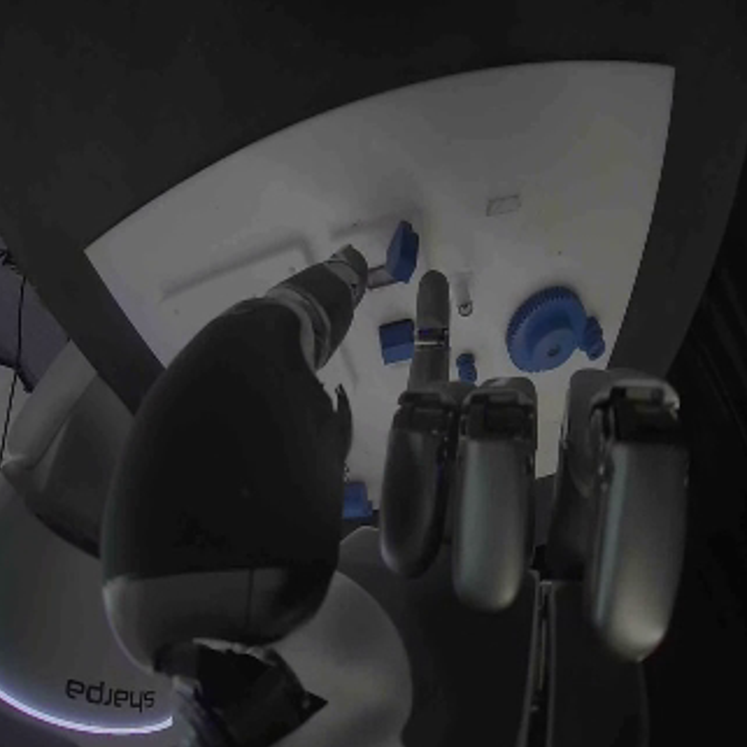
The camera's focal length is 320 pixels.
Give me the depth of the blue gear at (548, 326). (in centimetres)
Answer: 19.1 centimetres
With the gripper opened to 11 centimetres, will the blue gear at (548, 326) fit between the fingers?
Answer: yes
